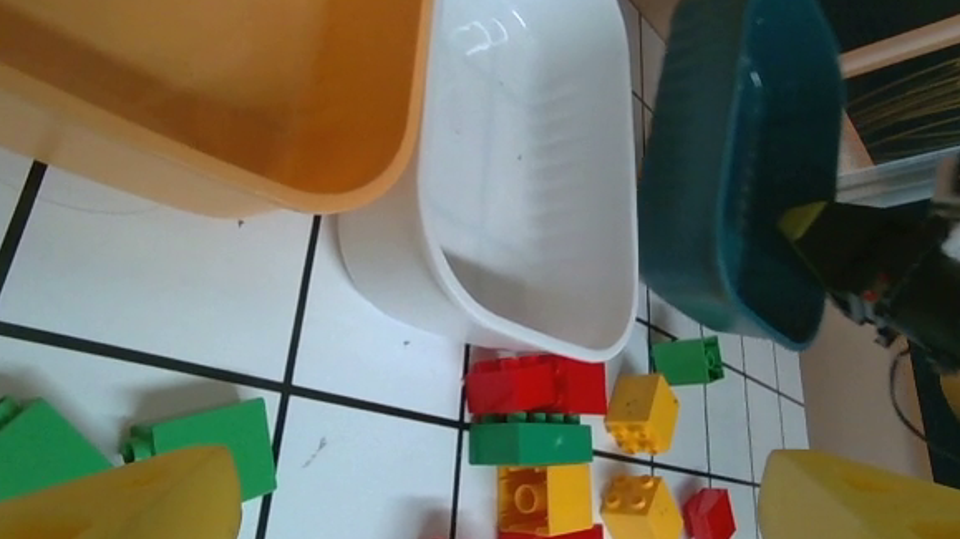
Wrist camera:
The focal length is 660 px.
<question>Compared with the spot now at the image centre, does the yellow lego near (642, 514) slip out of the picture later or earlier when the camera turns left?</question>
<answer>earlier</answer>
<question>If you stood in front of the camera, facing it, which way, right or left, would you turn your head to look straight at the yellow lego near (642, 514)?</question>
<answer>left</answer>
